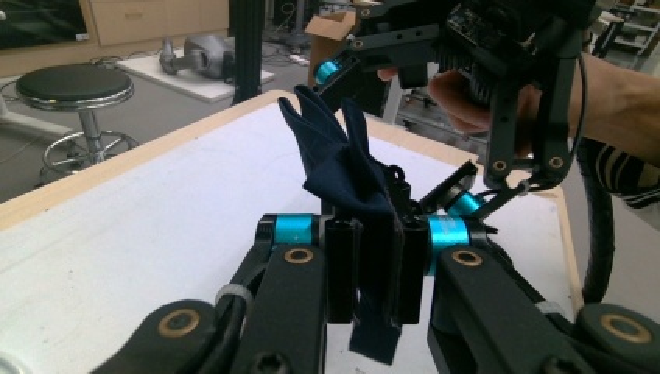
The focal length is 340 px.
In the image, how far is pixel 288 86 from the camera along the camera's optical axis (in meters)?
2.503

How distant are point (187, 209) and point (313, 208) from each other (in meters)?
0.140

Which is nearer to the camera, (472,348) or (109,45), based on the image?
(472,348)

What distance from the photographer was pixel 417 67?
20.2 cm

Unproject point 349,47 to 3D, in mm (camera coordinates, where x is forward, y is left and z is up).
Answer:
(192, -12, 78)

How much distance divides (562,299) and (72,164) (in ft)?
5.245

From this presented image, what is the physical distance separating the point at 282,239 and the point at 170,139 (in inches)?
19.32

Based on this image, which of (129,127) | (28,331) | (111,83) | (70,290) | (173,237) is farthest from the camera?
(129,127)

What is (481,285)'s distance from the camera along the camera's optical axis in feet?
0.205

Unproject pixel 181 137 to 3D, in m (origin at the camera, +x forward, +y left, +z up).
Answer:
(0.519, 0.228, 0.073)

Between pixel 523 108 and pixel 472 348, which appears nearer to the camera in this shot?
pixel 472 348

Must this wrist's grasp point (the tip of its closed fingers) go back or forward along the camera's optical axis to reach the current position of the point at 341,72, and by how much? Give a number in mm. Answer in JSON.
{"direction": "forward", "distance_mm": 77}

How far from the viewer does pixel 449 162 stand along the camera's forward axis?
566 mm

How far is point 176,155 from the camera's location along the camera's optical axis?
17.65 inches

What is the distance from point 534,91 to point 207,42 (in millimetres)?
2393

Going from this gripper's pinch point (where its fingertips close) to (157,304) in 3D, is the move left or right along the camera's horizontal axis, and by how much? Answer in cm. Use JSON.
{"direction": "left", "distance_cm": 14.8}

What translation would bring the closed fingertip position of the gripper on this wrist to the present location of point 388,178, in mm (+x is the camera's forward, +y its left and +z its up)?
(-3, -9, 9)

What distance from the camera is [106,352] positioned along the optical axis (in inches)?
9.24

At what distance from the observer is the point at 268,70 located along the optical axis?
2743 millimetres

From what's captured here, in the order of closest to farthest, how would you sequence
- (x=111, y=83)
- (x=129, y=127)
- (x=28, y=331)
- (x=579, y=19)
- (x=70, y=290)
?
(x=579, y=19), (x=28, y=331), (x=70, y=290), (x=111, y=83), (x=129, y=127)

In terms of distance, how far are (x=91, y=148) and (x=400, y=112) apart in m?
1.776

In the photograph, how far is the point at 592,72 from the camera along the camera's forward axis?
197mm

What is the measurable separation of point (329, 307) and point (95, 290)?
0.272m

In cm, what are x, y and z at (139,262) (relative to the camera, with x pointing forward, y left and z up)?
(30.1, 17.0, -6.9)

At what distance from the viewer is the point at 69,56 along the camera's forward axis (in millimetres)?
2205

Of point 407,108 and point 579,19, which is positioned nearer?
point 579,19

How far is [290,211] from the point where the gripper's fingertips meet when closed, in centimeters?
28.4
